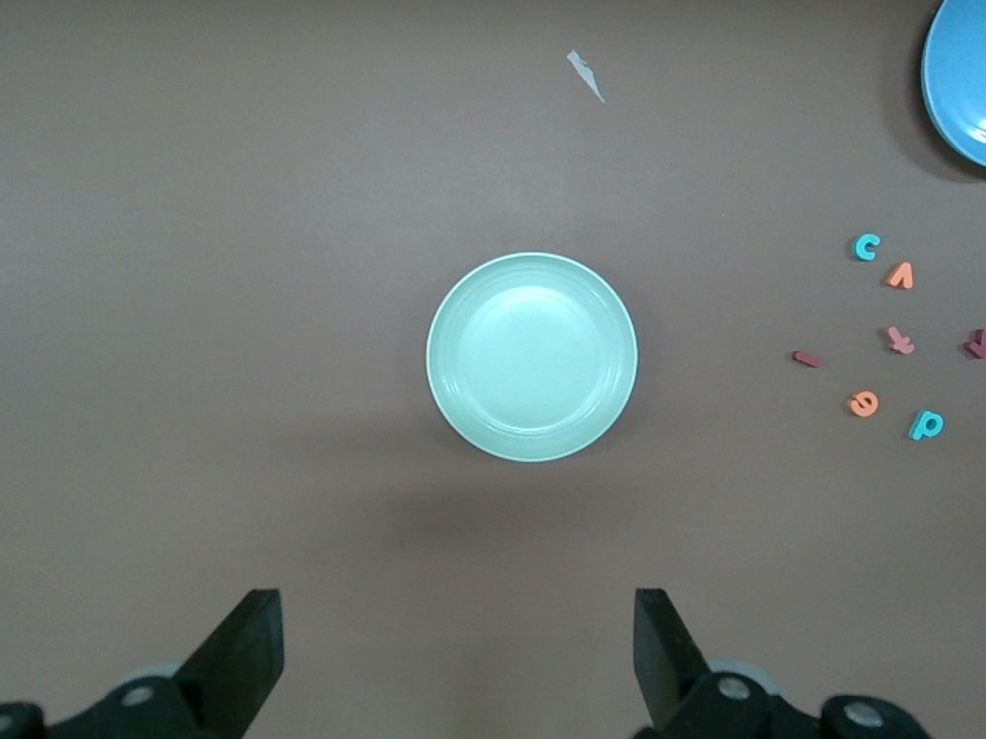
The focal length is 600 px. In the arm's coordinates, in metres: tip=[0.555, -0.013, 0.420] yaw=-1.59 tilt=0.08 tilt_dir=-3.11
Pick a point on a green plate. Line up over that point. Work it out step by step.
Green plate: pixel (532, 342)
Spot straight below the gripper: (485, 370)
Gap right in the picture ≈ 0.046 m
Gap up in the picture ≈ 0.026 m
Picture right, in the arm's axes = (cos(yaw), sin(yaw)) = (cos(-1.59), sin(-1.59)) = (-0.019, -1.000)
Picture up, in the arm's axes = (-sin(yaw), cos(yaw)) = (1.000, -0.019)
Move = gap right × picture right + gap up × picture up = 0.046 × (-0.019, -1.000) + 0.026 × (1.000, -0.019) = (0.025, -0.046) m
New position = tip + move = (0.555, -0.013) + (0.025, -0.046) = (0.580, -0.059) m
Distance to move = √(0.025² + (-0.046)²) = 0.052 m
Lined up already (within 0.02 m)? 0.052 ≥ 0.02, so no
